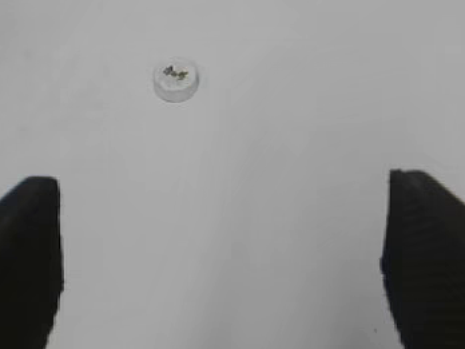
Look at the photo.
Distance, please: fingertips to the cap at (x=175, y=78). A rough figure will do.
Estimated at 31 centimetres.

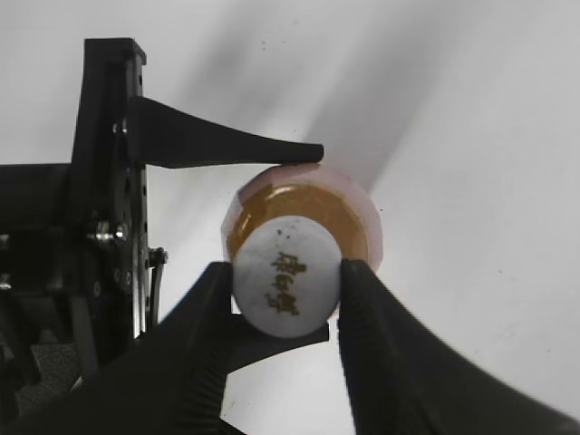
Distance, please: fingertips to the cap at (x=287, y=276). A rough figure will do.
Estimated at 1 centimetre.

